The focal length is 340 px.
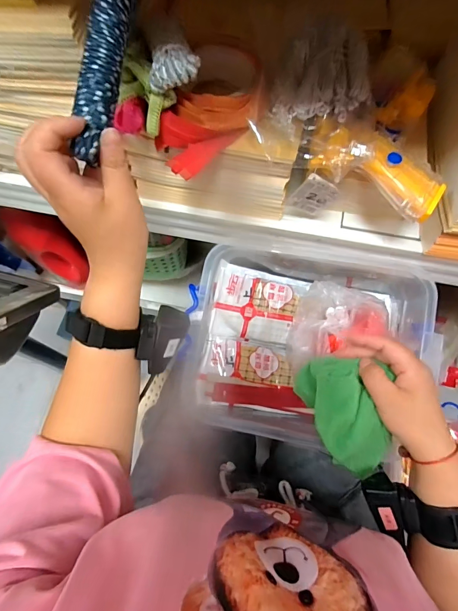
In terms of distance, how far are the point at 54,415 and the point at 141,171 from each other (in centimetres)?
28.5

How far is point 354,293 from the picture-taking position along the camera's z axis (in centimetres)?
47.4

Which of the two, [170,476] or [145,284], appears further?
[145,284]

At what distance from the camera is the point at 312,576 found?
23.4 cm

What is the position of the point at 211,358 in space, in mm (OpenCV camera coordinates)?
(-25, 75, 482)

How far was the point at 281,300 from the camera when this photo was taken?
52.4cm

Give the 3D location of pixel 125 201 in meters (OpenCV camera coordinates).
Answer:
(-0.084, -0.085, 0.278)

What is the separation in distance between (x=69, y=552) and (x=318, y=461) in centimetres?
38.8

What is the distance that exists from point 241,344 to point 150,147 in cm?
29.1

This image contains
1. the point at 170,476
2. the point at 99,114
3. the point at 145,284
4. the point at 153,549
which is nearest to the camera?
the point at 153,549

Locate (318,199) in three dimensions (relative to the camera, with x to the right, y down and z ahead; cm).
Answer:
(10.4, -12.3, 39.8)

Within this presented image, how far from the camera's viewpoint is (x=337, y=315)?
0.47 m

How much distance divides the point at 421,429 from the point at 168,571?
0.25 meters

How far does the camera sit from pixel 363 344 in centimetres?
36.7

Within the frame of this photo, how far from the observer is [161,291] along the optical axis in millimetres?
880

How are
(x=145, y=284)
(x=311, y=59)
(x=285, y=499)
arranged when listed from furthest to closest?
(x=145, y=284), (x=285, y=499), (x=311, y=59)

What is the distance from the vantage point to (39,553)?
209mm

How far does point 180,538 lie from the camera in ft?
0.78

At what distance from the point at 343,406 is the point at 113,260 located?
0.27 m

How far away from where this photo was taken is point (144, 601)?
191mm

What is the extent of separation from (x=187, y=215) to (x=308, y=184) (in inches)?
6.44

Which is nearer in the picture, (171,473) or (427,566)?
(427,566)

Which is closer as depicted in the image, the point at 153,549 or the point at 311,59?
the point at 153,549
